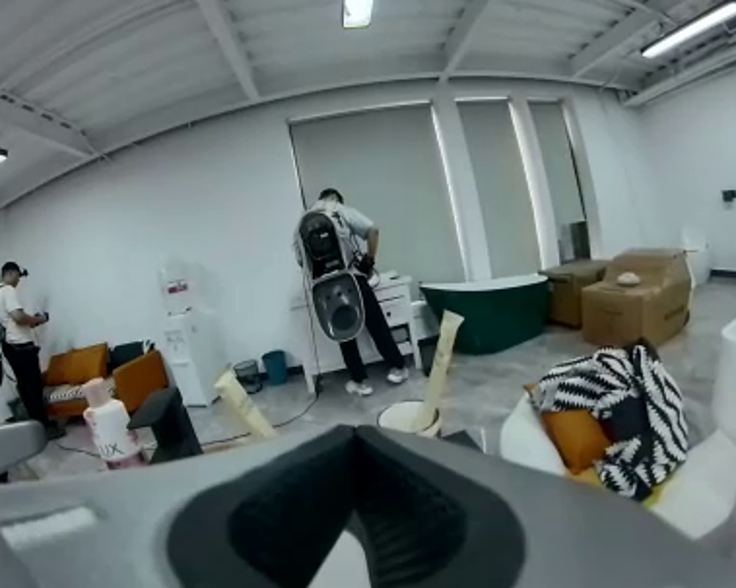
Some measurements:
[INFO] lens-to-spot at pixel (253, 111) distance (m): 2.62
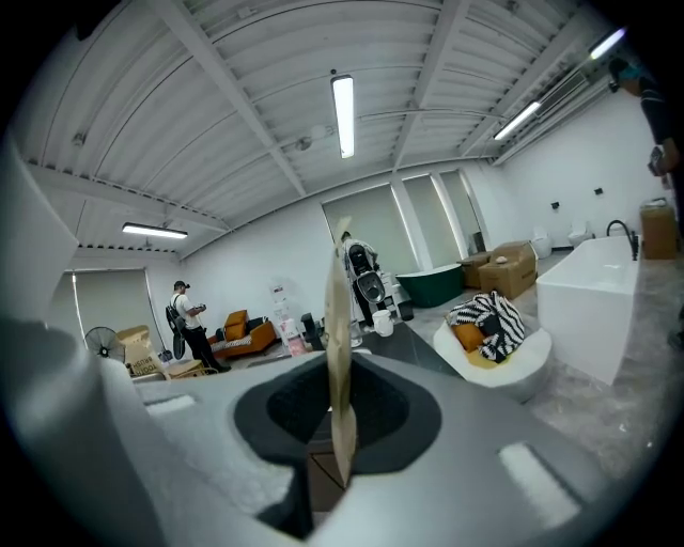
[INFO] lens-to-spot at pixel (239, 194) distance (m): 2.48
